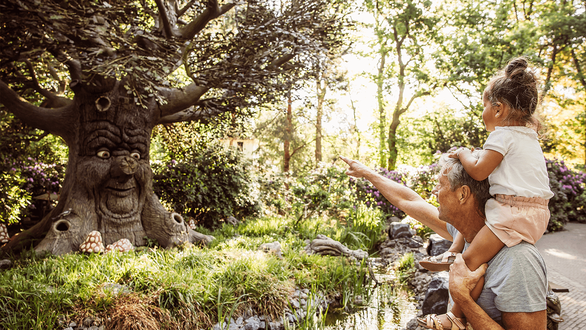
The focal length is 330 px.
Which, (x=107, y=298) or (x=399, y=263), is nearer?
(x=107, y=298)

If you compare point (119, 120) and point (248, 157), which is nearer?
point (119, 120)

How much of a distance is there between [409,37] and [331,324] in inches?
468

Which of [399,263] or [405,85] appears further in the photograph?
[405,85]

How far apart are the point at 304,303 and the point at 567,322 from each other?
2.82m

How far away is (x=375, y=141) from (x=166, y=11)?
15431 mm

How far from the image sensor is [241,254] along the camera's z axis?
15.7 feet

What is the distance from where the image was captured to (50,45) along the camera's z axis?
3.91m

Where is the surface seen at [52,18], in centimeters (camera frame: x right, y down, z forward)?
(-236, -144, 320)

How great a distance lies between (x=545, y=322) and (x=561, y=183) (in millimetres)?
10930

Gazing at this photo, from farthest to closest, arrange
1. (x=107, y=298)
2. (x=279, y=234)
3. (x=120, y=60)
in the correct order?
(x=279, y=234), (x=120, y=60), (x=107, y=298)

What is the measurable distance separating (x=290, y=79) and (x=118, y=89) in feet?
9.81

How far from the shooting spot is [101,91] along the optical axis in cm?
525

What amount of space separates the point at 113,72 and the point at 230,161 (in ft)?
11.9

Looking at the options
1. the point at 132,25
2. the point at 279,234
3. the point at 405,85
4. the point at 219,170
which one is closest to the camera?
the point at 132,25

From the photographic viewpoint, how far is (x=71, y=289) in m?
3.44

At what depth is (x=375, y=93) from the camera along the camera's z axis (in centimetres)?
1579

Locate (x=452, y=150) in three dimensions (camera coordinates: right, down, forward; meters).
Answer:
(0.74, -0.07, 1.52)

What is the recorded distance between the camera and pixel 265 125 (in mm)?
13211

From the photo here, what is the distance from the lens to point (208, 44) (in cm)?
529

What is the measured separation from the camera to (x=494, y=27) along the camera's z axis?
33.4 feet

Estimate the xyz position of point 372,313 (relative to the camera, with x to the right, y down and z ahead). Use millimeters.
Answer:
(1042, 1945, 4262)

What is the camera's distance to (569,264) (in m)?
5.40
